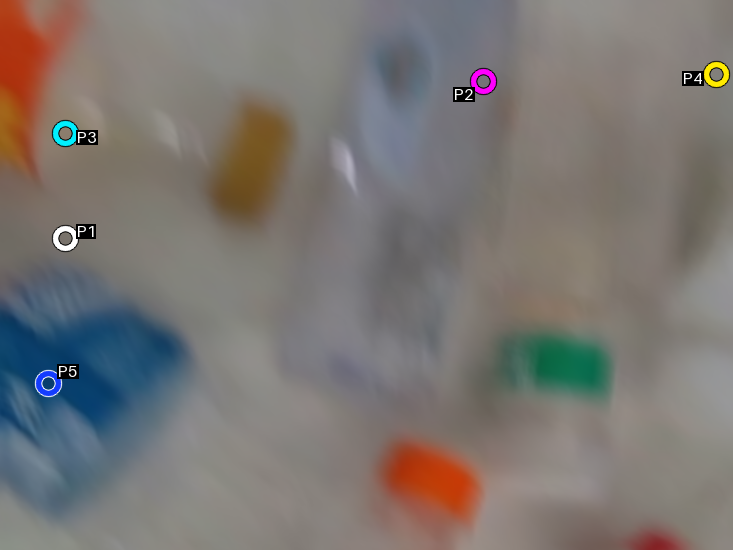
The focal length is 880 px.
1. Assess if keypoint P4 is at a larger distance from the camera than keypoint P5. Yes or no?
yes
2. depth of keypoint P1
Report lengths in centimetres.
31.1cm
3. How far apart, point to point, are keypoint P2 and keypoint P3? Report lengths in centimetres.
14.1cm
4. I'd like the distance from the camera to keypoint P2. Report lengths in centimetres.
29.4cm
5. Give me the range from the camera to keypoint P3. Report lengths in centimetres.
29.8cm
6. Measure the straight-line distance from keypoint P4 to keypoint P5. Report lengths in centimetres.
27.9cm
